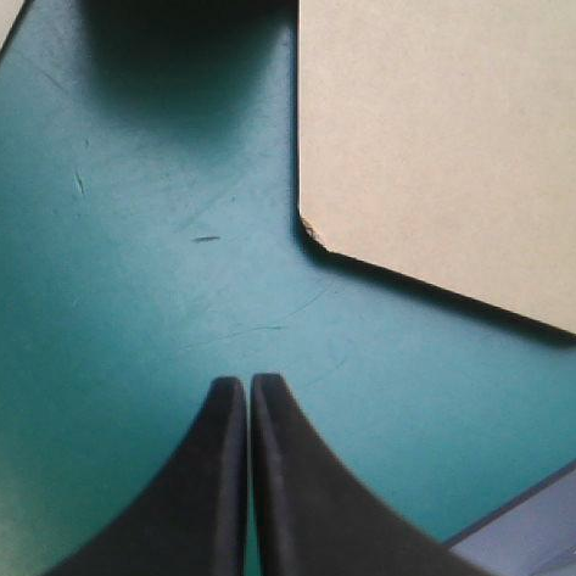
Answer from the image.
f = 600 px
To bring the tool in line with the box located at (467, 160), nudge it right.
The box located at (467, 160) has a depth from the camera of 232 mm.
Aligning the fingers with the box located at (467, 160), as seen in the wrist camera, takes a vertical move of 26 mm up.
